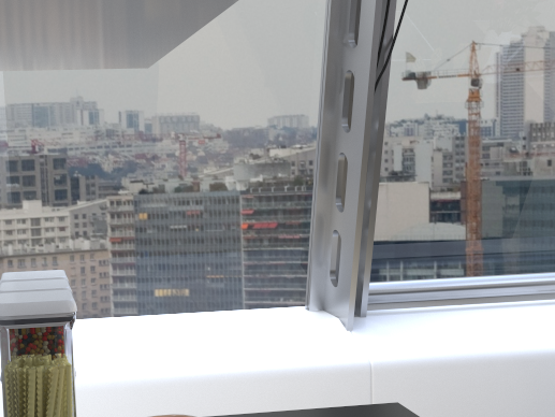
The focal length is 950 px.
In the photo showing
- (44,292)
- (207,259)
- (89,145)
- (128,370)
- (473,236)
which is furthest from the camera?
(473,236)

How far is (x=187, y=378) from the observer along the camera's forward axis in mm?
3140

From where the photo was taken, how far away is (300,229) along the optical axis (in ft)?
12.0

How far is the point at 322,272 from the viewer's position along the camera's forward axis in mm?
3711

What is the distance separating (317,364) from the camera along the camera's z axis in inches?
128

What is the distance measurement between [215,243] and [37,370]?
234cm

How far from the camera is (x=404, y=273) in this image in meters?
3.83

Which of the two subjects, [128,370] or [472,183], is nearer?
[128,370]

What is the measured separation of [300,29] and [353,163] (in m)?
0.51

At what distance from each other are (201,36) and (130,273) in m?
0.91

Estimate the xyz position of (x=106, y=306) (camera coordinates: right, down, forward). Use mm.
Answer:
(-647, 373, 3560)

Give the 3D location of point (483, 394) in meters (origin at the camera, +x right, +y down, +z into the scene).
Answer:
(0.72, 0.65, 3.41)

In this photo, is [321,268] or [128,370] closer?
[128,370]

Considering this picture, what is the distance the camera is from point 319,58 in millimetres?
3449

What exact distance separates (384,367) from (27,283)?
2.07m

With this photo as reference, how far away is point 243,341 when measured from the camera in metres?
3.37

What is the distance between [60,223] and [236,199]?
0.66 metres

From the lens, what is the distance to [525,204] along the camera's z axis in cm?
386

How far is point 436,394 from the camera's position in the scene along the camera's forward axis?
3.37m

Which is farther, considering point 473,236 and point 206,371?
point 473,236

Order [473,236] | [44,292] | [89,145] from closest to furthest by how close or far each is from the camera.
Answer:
[44,292] → [89,145] → [473,236]

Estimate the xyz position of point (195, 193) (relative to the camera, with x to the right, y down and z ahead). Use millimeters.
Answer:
(-301, -53, 3501)

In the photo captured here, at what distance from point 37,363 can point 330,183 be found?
2.42m
